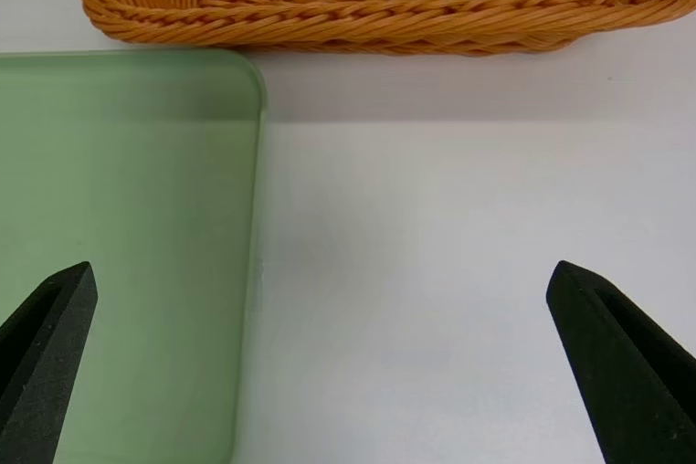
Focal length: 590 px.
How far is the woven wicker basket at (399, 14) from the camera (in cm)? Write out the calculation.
True size ≈ 27.0 cm
Edges: (89, 14), (683, 14)
Size in the image = 683 − 89 = 594 px
Distance from the camera = focal length × true size / size in the image = 590 × 27.0 / 594 = 26.8 cm
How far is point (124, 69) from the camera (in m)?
0.384
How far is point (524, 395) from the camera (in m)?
0.319
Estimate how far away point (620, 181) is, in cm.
32.4
